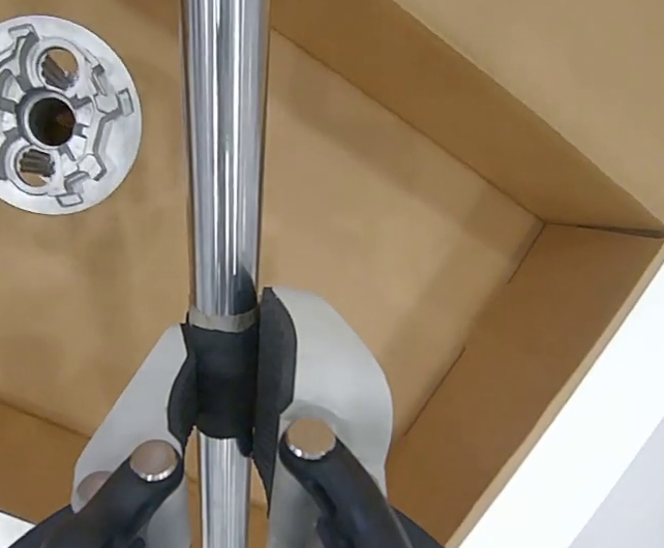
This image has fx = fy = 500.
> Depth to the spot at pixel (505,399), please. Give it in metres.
0.245 m
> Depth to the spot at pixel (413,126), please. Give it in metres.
0.235 m
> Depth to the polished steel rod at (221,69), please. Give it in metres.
0.087 m
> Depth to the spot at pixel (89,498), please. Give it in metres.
0.073 m
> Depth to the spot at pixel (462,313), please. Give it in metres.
0.265 m
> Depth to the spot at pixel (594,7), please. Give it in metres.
0.161 m
